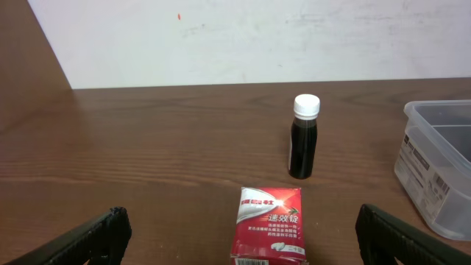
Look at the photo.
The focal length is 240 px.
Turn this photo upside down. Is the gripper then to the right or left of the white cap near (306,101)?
right
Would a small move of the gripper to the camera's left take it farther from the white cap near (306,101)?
yes
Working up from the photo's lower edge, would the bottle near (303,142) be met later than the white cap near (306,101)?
no
